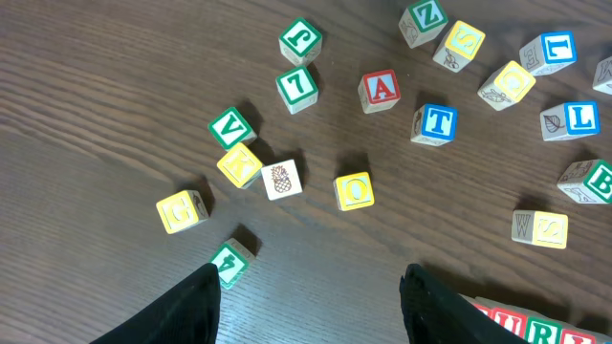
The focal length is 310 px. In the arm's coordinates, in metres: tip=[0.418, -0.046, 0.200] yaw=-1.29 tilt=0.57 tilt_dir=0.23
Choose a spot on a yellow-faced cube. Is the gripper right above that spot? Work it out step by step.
Yellow-faced cube: pixel (182, 208)
Going straight down, the gripper lands at: (300, 231)
Gap right in the picture ≈ -0.104 m
Gap up in the picture ≈ 0.022 m
Picture right, in the arm's axes = (cos(yaw), sin(yaw)) = (cos(-1.29), sin(-1.29)) = (0.277, -0.961)
Picture up, in the arm's axes = (-sin(yaw), cos(yaw)) = (0.961, 0.277)
Move = gap right × picture right + gap up × picture up = -0.104 × (0.277, -0.961) + 0.022 × (0.961, 0.277) = (-0.008, 0.106) m
Target = tip + move = (0.418, -0.046) + (-0.008, 0.106) = (0.410, 0.060) m
Distance to move = √((-0.008)² + 0.106²) = 0.106 m
Lined up (within 0.02 m)? 0.106 ≥ 0.02, so no
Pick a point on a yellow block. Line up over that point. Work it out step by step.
Yellow block: pixel (239, 165)
Going straight down, the gripper lands at: (300, 231)
Gap right in the picture ≈ -0.055 m
Gap up in the picture ≈ 0.059 m
Picture right, in the arm's axes = (cos(yaw), sin(yaw)) = (cos(-1.29), sin(-1.29)) = (0.277, -0.961)
Picture up, in the arm's axes = (-sin(yaw), cos(yaw)) = (0.961, 0.277)
Move = gap right × picture right + gap up × picture up = -0.055 × (0.277, -0.961) + 0.059 × (0.961, 0.277) = (0.041, 0.069) m
Target = tip + move = (0.418, -0.046) + (0.041, 0.069) = (0.459, 0.023) m
Distance to move = √(0.041² + 0.069²) = 0.080 m
Lined up before moving (within 0.02 m)? 0.080 ≥ 0.02, so no
